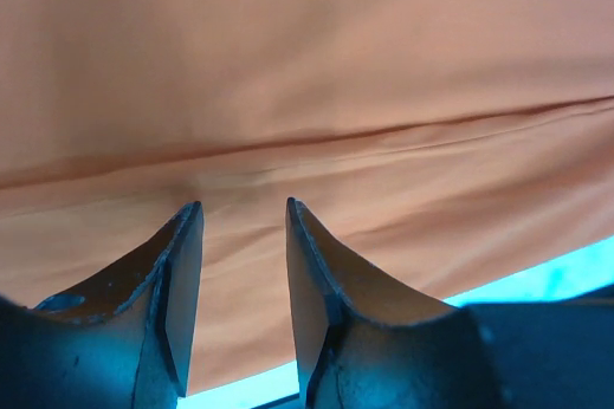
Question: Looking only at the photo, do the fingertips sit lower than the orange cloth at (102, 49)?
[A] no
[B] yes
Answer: B

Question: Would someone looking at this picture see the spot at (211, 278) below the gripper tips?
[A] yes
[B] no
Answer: A

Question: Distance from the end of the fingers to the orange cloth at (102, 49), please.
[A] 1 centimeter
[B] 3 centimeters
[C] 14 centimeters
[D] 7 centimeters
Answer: D

